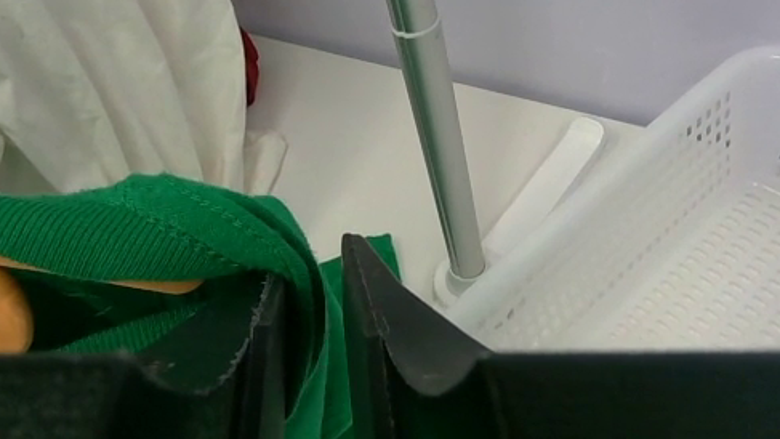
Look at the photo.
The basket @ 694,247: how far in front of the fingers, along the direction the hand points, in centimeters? 16.5
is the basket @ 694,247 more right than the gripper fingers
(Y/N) Y
